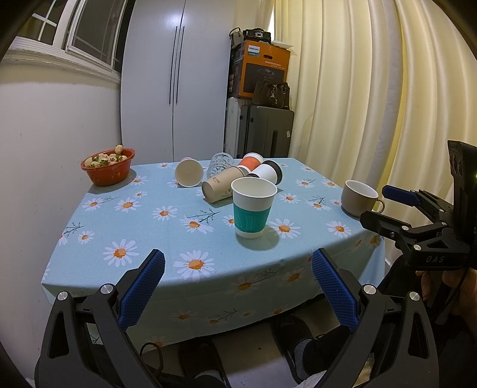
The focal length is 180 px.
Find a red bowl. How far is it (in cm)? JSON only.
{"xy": [105, 175], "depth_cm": 40.7}
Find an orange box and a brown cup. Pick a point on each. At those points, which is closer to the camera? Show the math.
Orange box: at (255, 62), depth ≈ 121.5 cm
Brown cup: at (216, 189), depth ≈ 38.7 cm
Compare the depths: 38.7 < 121.5
Closer to the camera: brown cup
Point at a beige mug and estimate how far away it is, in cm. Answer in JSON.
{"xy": [358, 197], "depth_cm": 37.4}
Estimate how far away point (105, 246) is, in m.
0.253
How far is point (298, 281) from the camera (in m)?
0.342
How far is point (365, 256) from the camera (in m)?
0.420
